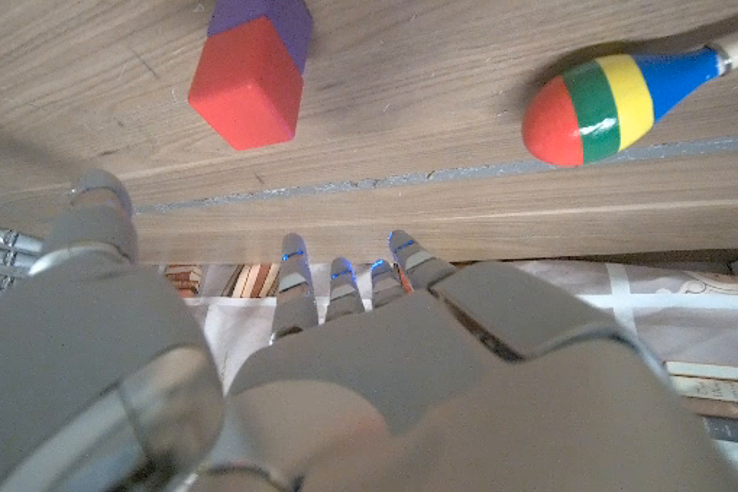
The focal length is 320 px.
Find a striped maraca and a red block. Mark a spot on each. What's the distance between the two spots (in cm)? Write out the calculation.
Striped maraca: pixel (596, 102), depth ≈ 18.1 cm
Red block: pixel (249, 94), depth ≈ 15.0 cm
Offset across the image ≈ 18.7 cm
Depth offset = 18.1 - 15.0 = 3.1 cm
Straight-line distance = sqrt(offset across the image^2 + depth offset^2) = sqrt(18.7^2 + 3.1^2) = 19.0 cm
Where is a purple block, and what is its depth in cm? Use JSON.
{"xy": [258, 6], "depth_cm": 16.1}
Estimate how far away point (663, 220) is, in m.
0.355
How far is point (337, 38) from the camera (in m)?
0.213
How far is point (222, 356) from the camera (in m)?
0.682
